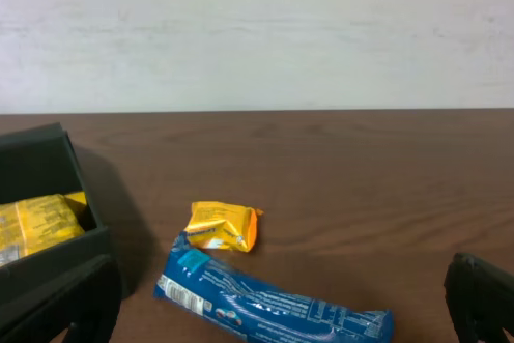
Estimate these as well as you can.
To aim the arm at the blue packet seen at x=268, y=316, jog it 8 mm to the left and 118 mm down.
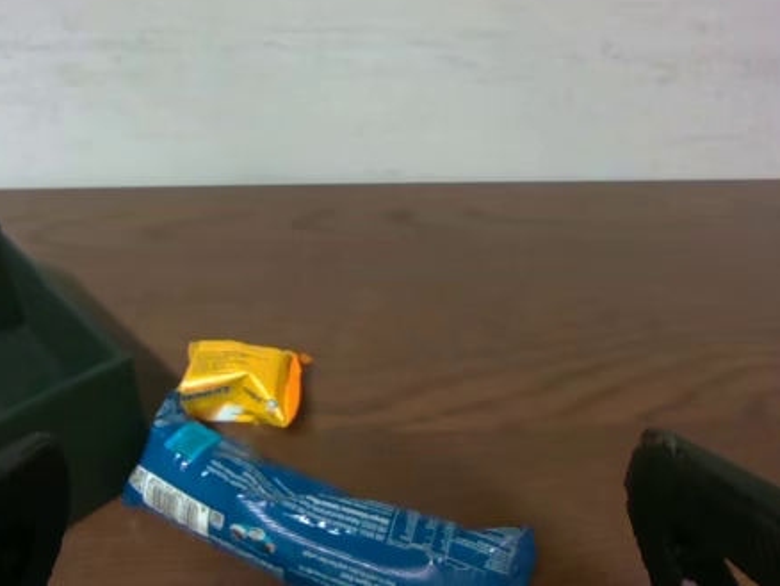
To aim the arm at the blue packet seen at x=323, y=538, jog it 8 mm to the left and 118 mm down.
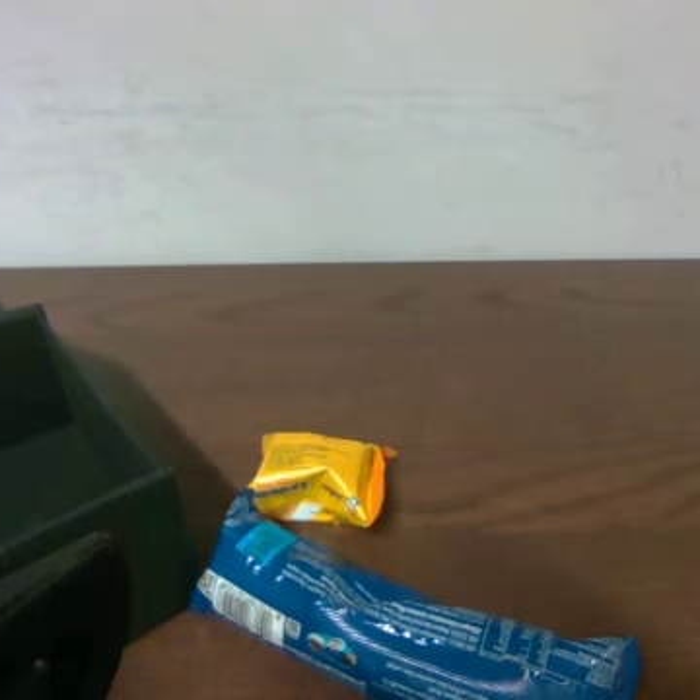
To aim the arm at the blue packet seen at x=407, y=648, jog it 8 mm to the left and 118 mm down.
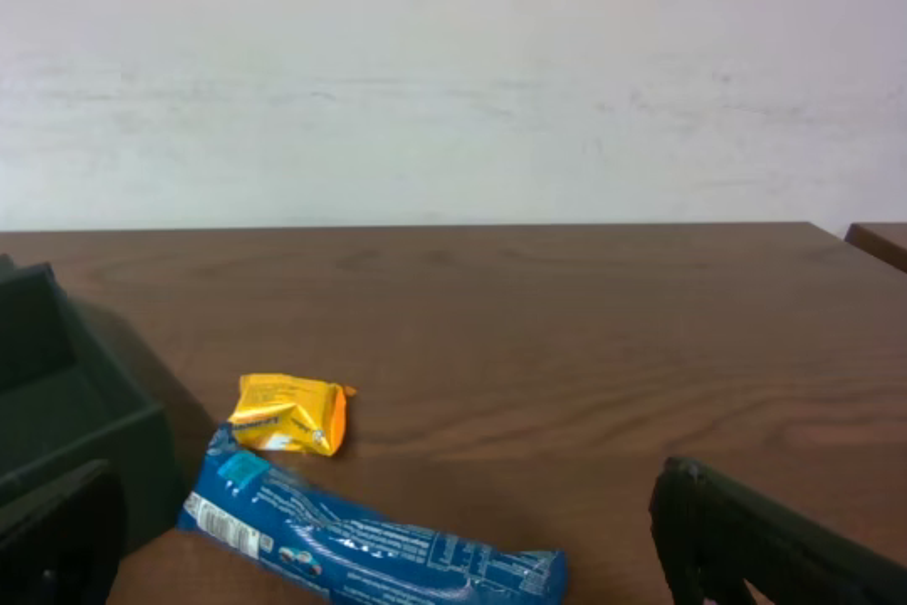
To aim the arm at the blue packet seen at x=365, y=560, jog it 8 mm to the left and 118 mm down.
